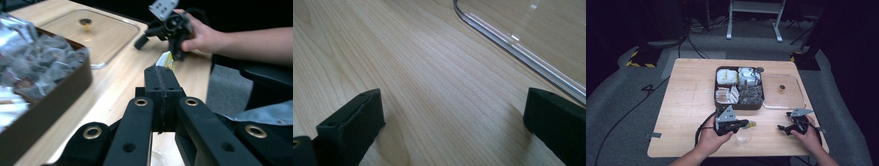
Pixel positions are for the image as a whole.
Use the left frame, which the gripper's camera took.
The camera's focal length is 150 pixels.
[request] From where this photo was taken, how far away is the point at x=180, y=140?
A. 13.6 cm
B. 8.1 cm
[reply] B
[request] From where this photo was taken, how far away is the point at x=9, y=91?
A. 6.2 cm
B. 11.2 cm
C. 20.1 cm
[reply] C
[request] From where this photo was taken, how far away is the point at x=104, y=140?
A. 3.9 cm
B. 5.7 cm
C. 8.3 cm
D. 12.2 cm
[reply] B
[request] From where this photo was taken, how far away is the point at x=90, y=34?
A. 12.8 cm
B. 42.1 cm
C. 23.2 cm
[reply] B
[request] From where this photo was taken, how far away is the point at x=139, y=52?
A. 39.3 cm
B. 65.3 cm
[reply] A
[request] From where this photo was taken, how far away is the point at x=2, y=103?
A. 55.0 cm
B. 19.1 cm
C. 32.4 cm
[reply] B
